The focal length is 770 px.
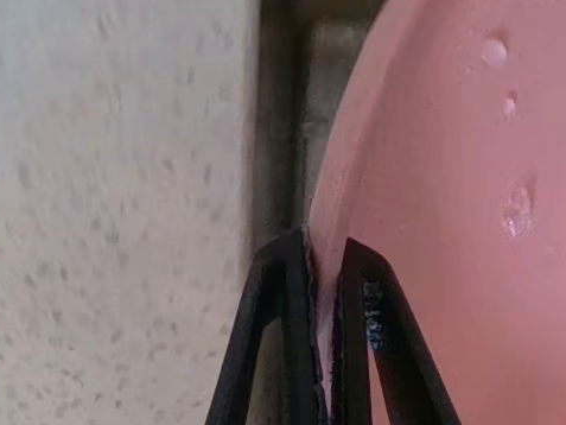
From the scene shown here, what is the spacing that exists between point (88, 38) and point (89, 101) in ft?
0.06

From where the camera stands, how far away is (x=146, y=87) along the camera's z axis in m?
0.23

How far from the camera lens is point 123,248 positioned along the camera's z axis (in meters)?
0.22

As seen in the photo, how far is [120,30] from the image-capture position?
23.3 centimetres

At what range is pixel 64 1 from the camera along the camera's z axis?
0.782 feet

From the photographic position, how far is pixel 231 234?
225 mm

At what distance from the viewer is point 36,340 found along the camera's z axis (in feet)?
0.72

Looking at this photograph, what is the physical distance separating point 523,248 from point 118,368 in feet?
0.38

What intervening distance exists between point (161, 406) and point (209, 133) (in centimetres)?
8.1

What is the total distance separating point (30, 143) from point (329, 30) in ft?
0.83

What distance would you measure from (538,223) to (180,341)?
10.2 cm

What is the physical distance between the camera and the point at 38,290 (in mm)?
223

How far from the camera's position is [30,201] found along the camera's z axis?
0.23 metres

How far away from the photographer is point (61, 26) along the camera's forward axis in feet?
0.78

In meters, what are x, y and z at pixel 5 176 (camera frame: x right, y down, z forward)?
(-0.083, -0.011, 0.228)

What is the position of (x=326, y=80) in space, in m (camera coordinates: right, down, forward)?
(0.024, -0.074, 0.454)

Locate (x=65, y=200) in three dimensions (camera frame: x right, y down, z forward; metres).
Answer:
(-0.064, -0.004, 0.226)

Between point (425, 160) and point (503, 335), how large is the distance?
0.180 ft
